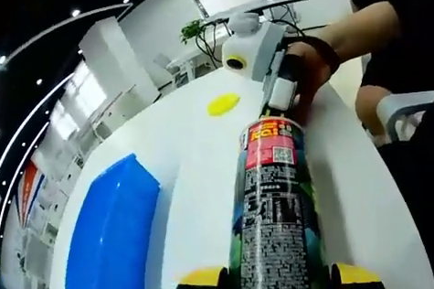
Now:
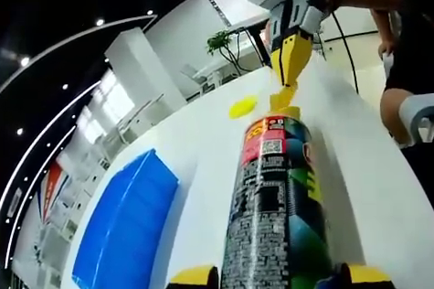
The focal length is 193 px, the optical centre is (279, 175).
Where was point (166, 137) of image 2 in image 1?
[144, 135]
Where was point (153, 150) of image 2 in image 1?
[133, 155]
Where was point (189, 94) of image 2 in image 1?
[161, 84]
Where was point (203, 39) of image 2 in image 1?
[177, 28]
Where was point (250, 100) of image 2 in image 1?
[231, 96]
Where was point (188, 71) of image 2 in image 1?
[161, 61]
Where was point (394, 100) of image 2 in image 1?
[371, 96]
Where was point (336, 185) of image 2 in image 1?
[323, 189]
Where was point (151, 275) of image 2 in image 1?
[144, 284]
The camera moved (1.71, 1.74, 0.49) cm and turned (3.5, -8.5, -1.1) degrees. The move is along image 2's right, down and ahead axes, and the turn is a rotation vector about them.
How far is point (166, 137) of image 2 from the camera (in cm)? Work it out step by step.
Same point in image 1: (144, 135)
Lens distortion: too large to triangulate
Depth by eye ~ 50.3 cm
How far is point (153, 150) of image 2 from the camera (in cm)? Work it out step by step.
Same point in image 1: (133, 155)
Lens distortion: too large to triangulate
Depth by eye ~ 24.0 cm
